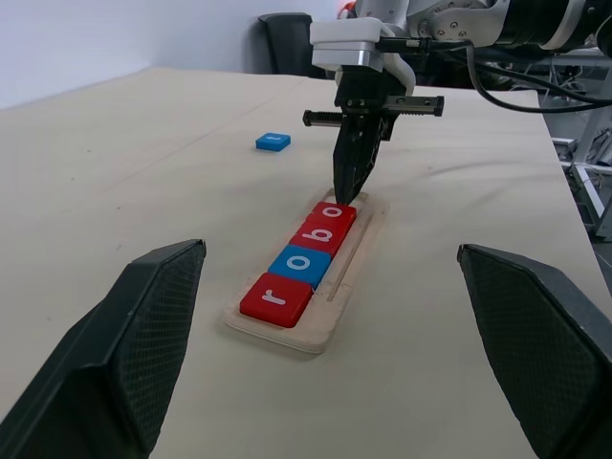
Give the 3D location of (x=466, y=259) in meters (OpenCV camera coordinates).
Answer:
(0.042, 0.007, 0.098)

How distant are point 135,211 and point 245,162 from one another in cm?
13.2

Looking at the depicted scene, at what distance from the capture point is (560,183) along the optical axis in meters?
0.357

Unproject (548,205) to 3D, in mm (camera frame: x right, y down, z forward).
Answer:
(209, -24, 321)

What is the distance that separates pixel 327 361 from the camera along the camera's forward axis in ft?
0.617

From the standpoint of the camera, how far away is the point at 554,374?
65 millimetres

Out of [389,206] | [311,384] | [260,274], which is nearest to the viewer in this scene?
[311,384]

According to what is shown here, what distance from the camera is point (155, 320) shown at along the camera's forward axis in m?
0.070

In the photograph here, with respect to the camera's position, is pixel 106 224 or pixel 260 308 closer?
pixel 260 308

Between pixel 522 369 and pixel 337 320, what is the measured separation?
0.448ft

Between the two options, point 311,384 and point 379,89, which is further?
point 379,89

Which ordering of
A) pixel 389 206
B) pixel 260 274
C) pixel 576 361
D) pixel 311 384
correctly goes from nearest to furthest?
pixel 576 361 → pixel 311 384 → pixel 260 274 → pixel 389 206

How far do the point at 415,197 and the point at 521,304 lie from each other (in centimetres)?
26.6

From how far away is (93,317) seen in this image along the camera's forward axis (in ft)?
0.206

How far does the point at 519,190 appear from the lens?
0.344m

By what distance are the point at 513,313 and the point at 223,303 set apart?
0.576ft

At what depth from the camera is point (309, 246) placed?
0.256 m

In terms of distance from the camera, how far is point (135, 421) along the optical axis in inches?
2.50

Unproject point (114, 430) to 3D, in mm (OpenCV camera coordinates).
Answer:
(-31, 33, 61)

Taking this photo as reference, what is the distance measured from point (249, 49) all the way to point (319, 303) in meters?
1.006

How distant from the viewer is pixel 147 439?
0.068m

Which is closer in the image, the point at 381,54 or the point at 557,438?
the point at 557,438

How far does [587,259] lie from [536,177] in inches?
5.34
